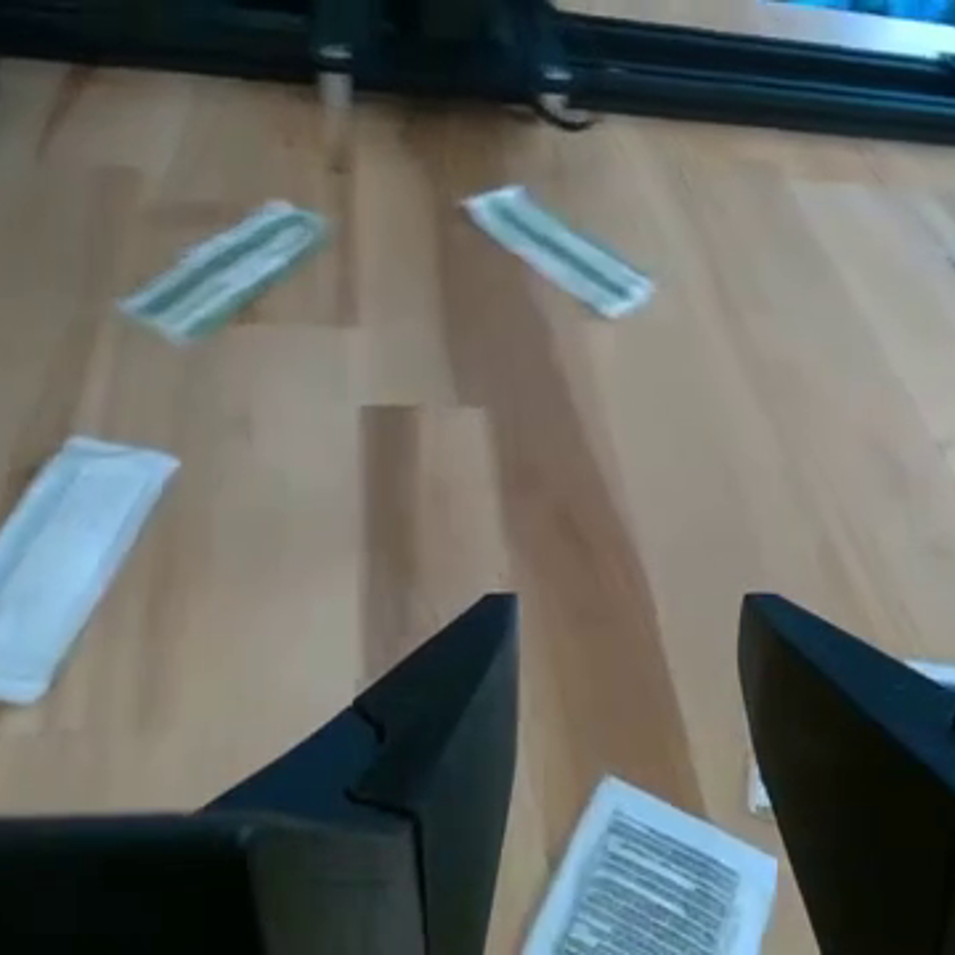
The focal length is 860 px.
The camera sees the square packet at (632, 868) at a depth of 21 cm.
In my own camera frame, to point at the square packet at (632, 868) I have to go down.
